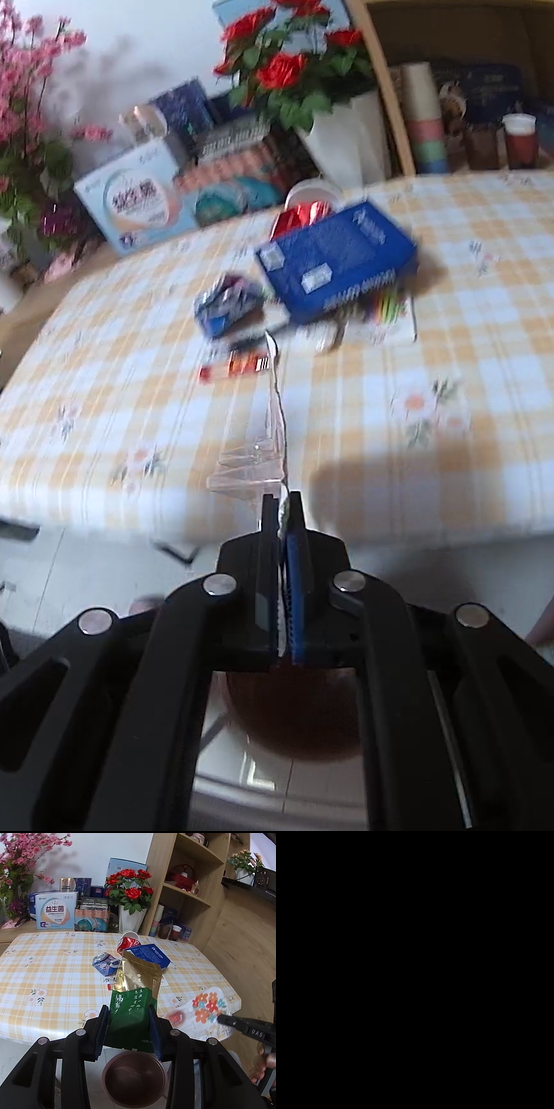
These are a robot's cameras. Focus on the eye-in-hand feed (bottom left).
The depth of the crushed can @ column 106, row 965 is 17.9 in.
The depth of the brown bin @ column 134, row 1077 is 20.6 in.
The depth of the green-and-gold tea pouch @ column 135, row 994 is 4.8 in.
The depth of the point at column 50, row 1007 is 11.1 in.
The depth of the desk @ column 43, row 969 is 14.7 in.
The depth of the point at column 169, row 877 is 31.2 in.
